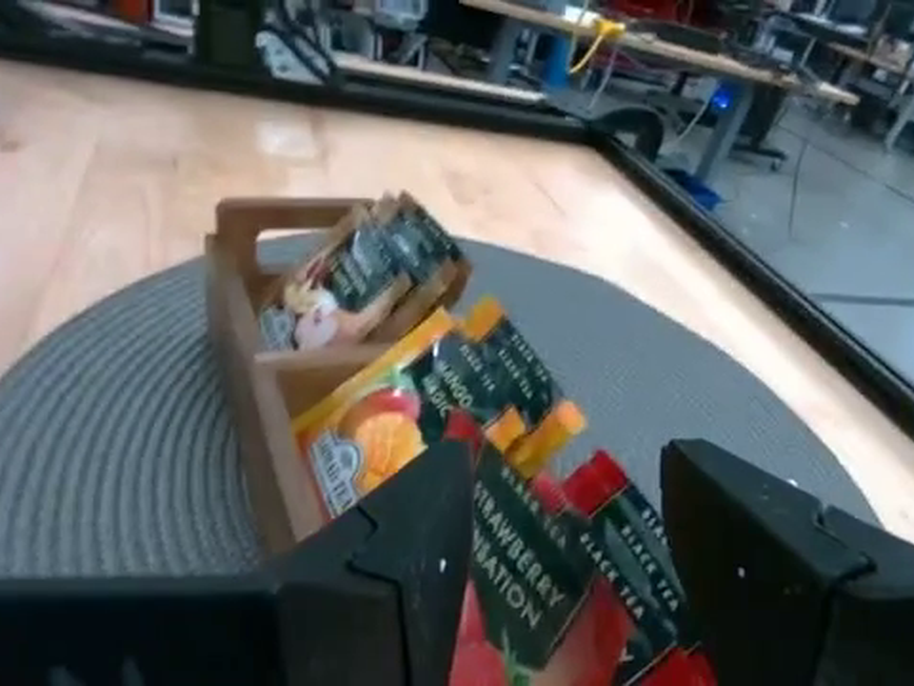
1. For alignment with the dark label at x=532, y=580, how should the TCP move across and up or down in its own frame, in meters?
Shift 0.005 m to the left and 0.041 m down.
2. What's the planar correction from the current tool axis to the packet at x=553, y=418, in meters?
In the tool frame, pointing the fingers straight at the packet at x=553, y=418 calls for a shift of 0.003 m to the right and 0.030 m down.
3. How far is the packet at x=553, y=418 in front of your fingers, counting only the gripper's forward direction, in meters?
Something like 0.071 m.
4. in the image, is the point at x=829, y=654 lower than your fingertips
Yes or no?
Yes.
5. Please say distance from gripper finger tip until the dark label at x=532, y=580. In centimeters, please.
Around 4.4 cm, I'd say.
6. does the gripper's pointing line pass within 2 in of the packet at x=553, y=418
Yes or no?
Yes.
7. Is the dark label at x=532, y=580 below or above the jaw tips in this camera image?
The dark label at x=532, y=580 appears below the jaw tips in the camera image.
